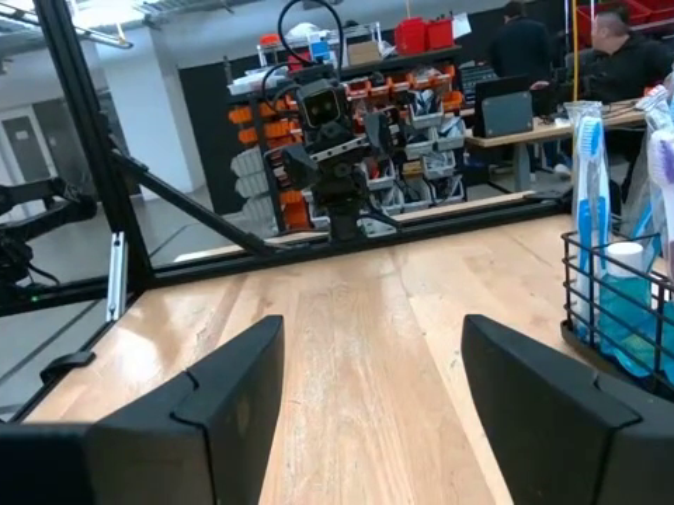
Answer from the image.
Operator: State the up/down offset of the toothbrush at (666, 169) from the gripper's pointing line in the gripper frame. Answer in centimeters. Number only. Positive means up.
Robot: +1.5
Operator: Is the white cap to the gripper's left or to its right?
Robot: right
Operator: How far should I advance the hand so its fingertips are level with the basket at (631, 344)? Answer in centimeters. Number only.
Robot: 18.7
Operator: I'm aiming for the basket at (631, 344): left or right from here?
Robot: right
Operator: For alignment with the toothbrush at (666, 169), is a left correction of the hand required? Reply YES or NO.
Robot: NO
